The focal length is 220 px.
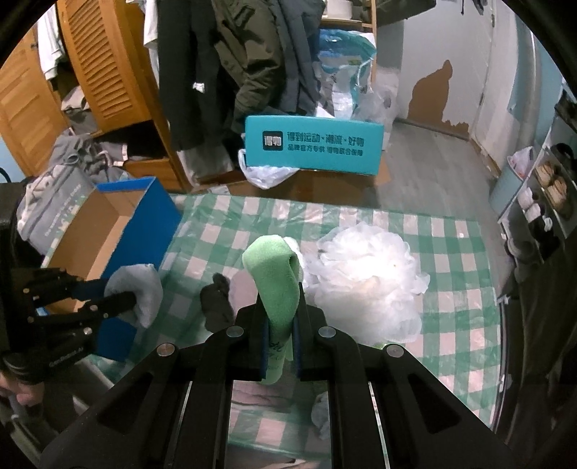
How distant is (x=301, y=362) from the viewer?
2.64 inches

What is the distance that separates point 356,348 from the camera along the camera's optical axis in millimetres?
67

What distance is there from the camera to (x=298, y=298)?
9.6 cm

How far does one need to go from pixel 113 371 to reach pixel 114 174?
3.218ft

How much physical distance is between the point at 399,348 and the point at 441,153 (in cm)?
149.7

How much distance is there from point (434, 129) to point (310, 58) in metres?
1.44

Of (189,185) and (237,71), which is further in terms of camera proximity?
(189,185)

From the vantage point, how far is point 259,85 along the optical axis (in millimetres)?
434

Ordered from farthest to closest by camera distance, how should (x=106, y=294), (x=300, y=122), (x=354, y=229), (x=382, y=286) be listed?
(x=300, y=122), (x=354, y=229), (x=382, y=286), (x=106, y=294)

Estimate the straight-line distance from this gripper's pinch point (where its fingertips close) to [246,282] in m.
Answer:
0.18

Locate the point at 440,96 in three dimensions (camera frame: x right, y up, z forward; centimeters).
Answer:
(110.6, 94.1, 100.2)

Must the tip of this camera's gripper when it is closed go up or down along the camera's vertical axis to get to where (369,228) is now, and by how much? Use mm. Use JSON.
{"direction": "up", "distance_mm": 43}

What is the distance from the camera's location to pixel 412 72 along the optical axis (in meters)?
0.96

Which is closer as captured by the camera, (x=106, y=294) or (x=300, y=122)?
(x=106, y=294)

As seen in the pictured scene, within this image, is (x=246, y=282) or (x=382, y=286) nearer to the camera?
(x=382, y=286)

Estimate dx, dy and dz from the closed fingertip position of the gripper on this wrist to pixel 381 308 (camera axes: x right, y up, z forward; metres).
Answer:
(0.106, -0.042, 0.076)

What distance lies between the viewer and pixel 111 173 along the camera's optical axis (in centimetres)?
85.2

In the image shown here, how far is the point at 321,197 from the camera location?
2.107ft

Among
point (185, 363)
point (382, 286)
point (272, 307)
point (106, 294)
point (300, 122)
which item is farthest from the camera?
point (300, 122)

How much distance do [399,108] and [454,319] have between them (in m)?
1.52

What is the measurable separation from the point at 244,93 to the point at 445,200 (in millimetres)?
979

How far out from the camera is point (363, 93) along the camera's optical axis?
445 millimetres

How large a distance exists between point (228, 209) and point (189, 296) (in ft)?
0.57

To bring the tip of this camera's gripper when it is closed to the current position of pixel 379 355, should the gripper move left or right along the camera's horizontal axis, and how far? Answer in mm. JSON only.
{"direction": "right", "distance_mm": 36}

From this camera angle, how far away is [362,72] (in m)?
0.38

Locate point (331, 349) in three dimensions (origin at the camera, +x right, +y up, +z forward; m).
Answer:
(0.018, -0.041, 0.070)

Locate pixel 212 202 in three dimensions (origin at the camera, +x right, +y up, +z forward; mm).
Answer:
(-129, 60, 413)
